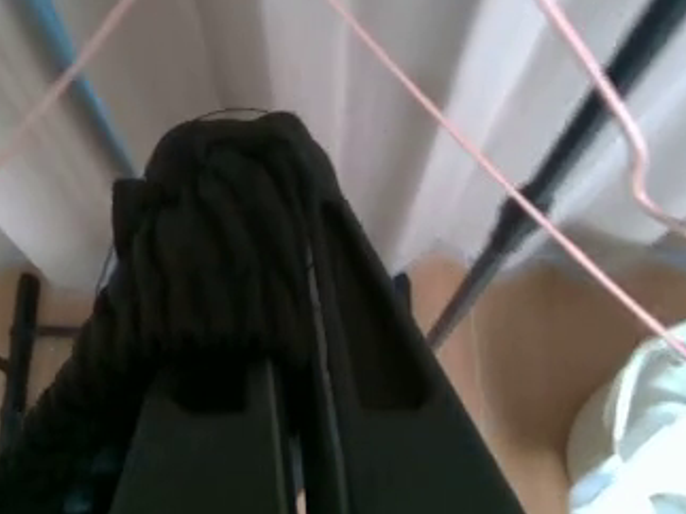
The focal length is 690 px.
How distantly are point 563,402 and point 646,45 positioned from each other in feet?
3.583

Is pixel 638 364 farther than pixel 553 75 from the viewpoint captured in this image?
Yes

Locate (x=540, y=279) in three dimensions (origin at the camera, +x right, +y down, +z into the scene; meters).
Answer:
(0.373, 0.041, 1.429)

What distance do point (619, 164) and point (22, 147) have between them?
0.822 m

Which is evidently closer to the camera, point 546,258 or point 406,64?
point 406,64

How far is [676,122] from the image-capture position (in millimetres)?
938

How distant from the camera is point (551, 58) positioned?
2.690 feet

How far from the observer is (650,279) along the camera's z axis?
1437 millimetres

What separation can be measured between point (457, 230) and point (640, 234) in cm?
28.8

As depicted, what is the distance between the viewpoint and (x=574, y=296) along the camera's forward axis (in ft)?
4.658

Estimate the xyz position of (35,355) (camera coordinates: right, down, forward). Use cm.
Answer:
(-62.0, 20.2, 133.0)

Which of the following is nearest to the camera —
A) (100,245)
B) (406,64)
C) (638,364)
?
(406,64)

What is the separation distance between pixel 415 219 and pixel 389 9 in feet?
1.457

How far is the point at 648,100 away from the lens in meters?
0.801

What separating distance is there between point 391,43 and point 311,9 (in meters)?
0.106

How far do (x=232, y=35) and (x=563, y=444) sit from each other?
3.220ft

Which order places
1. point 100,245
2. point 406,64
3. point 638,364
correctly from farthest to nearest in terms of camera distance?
point 100,245 > point 638,364 > point 406,64

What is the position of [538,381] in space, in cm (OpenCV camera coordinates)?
(34.8, 22.6, 135.9)

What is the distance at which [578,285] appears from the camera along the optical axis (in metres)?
1.429

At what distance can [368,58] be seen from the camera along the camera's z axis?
0.790 m

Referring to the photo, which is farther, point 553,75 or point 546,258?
point 546,258

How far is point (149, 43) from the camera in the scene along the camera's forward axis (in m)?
0.681

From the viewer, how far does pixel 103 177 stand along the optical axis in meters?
0.898
